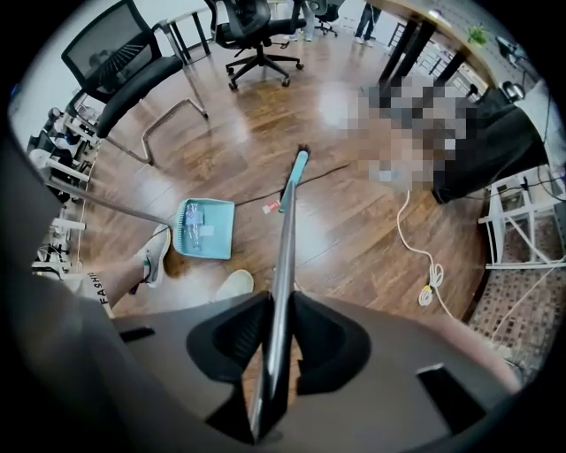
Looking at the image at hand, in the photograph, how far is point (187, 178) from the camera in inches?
23.88

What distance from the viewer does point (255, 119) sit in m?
0.661

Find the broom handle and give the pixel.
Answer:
[284,257]

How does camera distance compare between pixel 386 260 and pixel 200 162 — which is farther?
pixel 200 162

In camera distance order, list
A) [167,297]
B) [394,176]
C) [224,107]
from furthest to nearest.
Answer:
1. [224,107]
2. [394,176]
3. [167,297]

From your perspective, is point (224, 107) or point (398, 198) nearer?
point (398, 198)

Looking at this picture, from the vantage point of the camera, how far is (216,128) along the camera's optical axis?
2.148 feet

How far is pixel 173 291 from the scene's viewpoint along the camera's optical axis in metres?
0.521

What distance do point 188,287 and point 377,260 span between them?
90.6 cm

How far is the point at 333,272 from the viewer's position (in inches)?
21.10

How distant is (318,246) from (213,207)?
49.9 centimetres

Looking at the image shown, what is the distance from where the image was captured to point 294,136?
25.09 inches

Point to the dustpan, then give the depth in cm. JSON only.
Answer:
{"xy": [204, 227], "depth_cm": 55.3}

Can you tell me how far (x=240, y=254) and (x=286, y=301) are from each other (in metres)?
0.490

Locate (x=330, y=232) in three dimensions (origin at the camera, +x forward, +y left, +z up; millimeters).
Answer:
(562, -205, -33)

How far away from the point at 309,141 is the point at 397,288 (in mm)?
900

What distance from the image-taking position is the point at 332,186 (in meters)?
0.594

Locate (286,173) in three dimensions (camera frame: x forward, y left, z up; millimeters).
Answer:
(604, -14, 239)

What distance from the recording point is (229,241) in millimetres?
548
